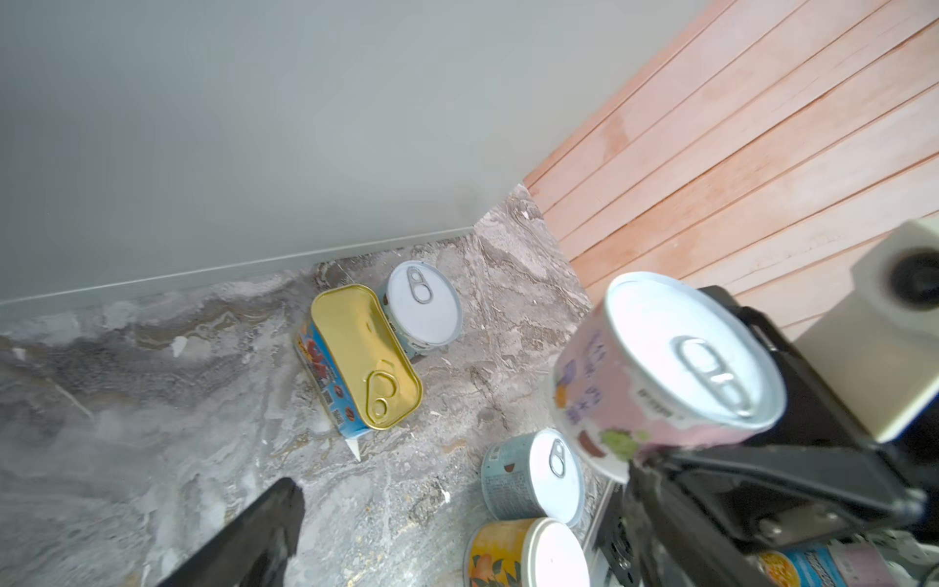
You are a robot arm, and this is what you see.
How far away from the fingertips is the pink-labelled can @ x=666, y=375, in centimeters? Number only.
8.6
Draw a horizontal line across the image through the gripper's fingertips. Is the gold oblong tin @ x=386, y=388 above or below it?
above
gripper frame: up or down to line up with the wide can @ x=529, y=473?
down
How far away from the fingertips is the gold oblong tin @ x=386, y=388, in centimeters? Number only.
15.4
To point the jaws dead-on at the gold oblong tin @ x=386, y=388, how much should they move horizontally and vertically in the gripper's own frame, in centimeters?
left: 5.1 and down: 7.1
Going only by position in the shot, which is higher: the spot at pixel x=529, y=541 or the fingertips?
the fingertips
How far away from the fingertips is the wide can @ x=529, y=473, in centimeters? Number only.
20.8
